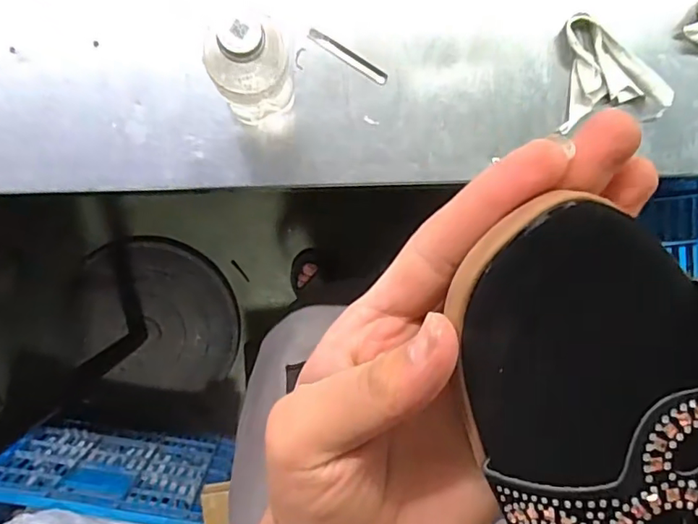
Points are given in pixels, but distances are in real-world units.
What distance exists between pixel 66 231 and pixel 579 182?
1.27 meters

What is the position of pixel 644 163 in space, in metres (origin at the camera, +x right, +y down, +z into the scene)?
(0.089, -0.030, 0.162)

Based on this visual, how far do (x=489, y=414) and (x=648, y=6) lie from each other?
0.58 meters

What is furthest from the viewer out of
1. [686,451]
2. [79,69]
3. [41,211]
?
[41,211]

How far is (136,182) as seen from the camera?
0.54 m

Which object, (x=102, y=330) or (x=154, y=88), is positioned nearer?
(x=154, y=88)

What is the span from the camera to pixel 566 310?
14.8cm

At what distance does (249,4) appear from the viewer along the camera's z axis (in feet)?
1.73

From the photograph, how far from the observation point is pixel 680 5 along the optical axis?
1.840ft

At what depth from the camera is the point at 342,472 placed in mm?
169

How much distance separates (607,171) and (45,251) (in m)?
1.31

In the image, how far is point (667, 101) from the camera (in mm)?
540

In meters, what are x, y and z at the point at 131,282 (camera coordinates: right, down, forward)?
(-0.502, 0.048, 1.278)

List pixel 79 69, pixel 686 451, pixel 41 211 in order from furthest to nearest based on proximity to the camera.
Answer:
pixel 41 211 > pixel 79 69 > pixel 686 451

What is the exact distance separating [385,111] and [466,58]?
0.10m

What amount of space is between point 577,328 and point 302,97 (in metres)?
0.45

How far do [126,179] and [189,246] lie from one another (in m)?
0.76

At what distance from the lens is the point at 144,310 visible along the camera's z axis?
50.15 inches

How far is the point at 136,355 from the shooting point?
122.4 centimetres

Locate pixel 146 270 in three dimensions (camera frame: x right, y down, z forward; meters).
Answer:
(-0.463, 0.019, 1.266)

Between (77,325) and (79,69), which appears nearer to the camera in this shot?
(79,69)

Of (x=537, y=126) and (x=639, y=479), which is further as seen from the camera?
(x=537, y=126)

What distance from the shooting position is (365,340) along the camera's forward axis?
0.17m
